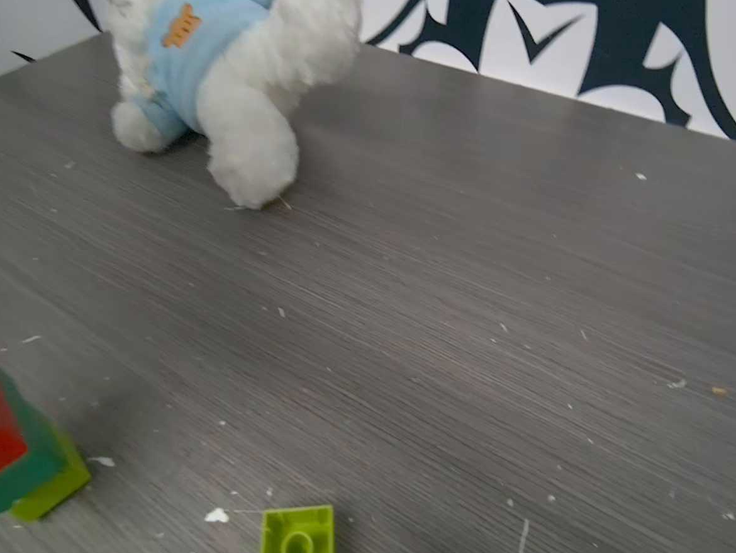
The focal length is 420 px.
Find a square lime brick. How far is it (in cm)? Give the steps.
Location: (297, 531)
Edges: (261, 551), (334, 549)
Apparent size = sqrt((334 - 261)**2 + (551 - 549)**2) = 73 px
Real size ~ 3.2 cm
Distance from the camera = focal length * real size / apparent size = 420 * 3.2 / 73 = 18.4 cm
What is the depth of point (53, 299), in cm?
30.5
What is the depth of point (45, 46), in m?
0.606
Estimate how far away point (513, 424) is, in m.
0.239
